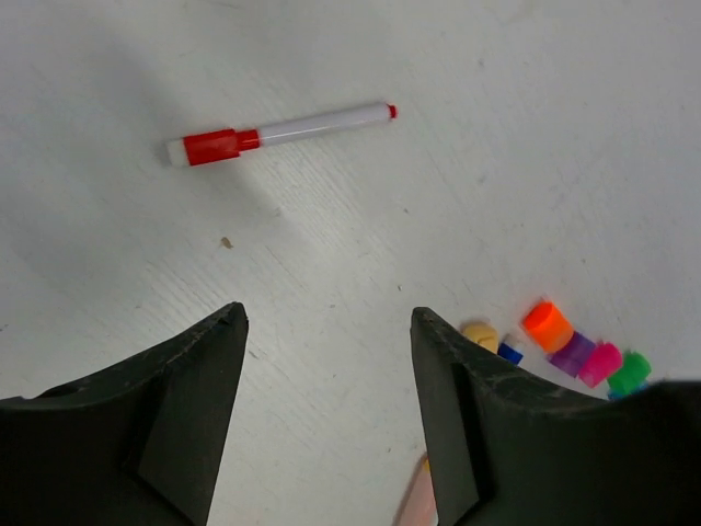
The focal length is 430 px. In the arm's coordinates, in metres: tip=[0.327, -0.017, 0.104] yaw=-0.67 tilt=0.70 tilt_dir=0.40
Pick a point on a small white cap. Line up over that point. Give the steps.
Small white cap: at (176, 148)
Where the gripper would land: (270, 253)
Offset right in the image ≈ -0.041 m
Offset up in the image ≈ 0.055 m
Image right, in the arm's axes = (cos(yaw), sin(yaw)) = (cos(-0.67), sin(-0.67)) = (0.784, -0.621)
Image up, in the arm's axes = (-sin(yaw), cos(yaw)) = (0.621, 0.784)
Move = offset right × image right + offset up × image up = -0.041 × (0.784, -0.621) + 0.055 × (0.621, 0.784) = (0.002, 0.069) m
Goal = tip + move = (0.327, -0.017) + (0.002, 0.069) = (0.329, 0.052) m
Distance to move = √(0.002² + 0.069²) = 0.069 m
Lined up before the move (within 0.02 m)? 0.069 ≥ 0.02, so no
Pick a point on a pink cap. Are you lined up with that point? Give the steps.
Pink cap: at (605, 361)
Where the gripper would land: (270, 253)
Offset right in the image ≈ 0.255 m
Offset up in the image ≈ -0.107 m
Image right, in the arm's axes = (cos(yaw), sin(yaw)) = (cos(-0.67), sin(-0.67)) = (0.784, -0.621)
Image up, in the arm's axes = (-sin(yaw), cos(yaw)) = (0.621, 0.784)
Move = offset right × image right + offset up × image up = 0.255 × (0.784, -0.621) + (-0.107) × (0.621, 0.784) = (0.133, -0.242) m
Goal = tip + move = (0.327, -0.017) + (0.133, -0.242) = (0.460, -0.259) m
Distance to move = √(0.133² + (-0.242)²) = 0.276 m
Lined up (within 0.02 m)? 0.276 ≥ 0.02, so no
